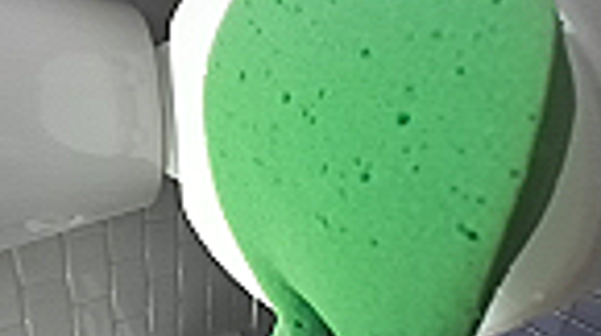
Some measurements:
Okay, how far behind point <134, 60> does point <167, 333> sit? Reply in plain English.
Answer:
0.384 metres.
Give the depth of point <6, 10> relative to the camera. Reply in plain English.
Answer:
About 0.462 metres.
Give me the direct distance from point <254, 317> to point <163, 168>. Reply in plain English.
Answer:
About 0.711 metres, straight-line.
what is the distance from camera to point <254, 317> minus the distance to point <113, 18>
Reply in plain English.
Answer:
Around 0.578 metres deeper.
